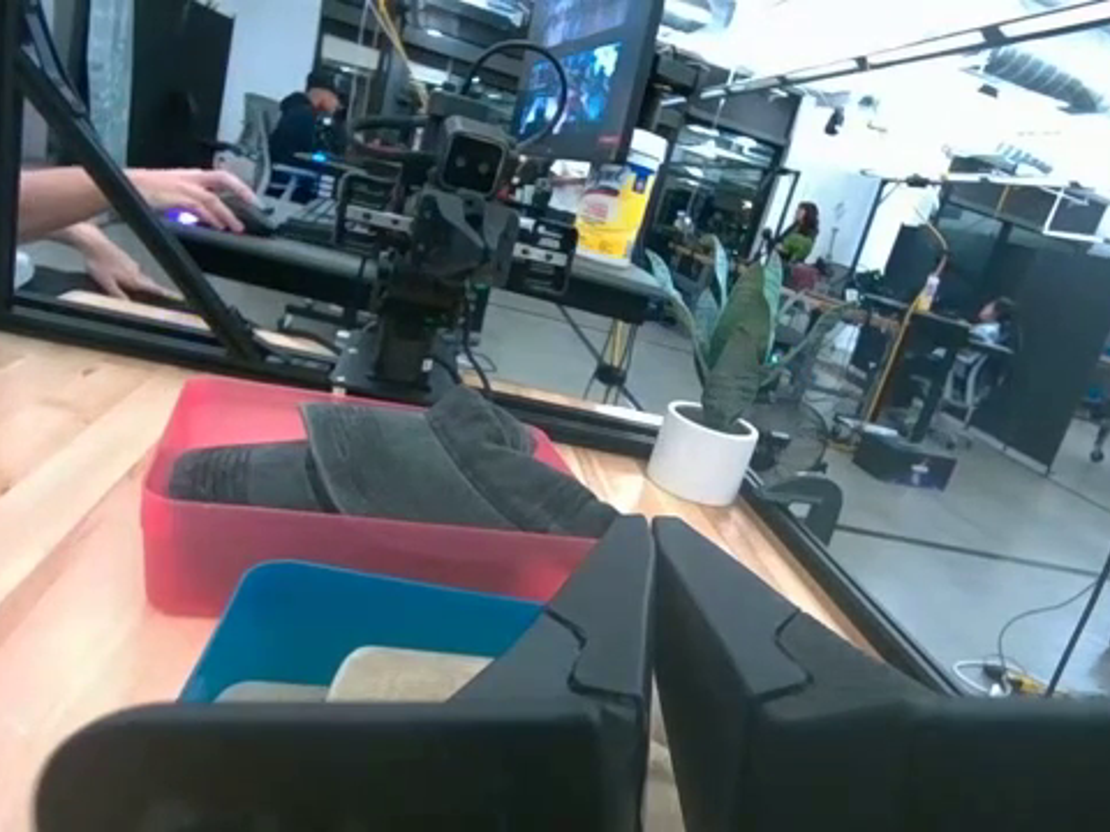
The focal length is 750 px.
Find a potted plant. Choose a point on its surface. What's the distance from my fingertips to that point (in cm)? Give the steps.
Where the fingertips would meet: at (658, 547), depth ≈ 10.9 cm
Potted plant: at (706, 440), depth ≈ 71.5 cm
Forward = object depth - fingertip depth = 71.5 - 10.9 = 60.6 cm
Right of the fingertips ≈ 10.5 cm
Down from the fingertips ≈ 0.1 cm
Distance = sqrt(forward^2 + right^2 + down^2) = sqrt(60.6^2 + 10.5^2 + 0.1^2) = 61.5 cm
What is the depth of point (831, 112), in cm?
460.5
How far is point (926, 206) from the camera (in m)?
4.411
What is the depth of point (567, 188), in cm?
120.7
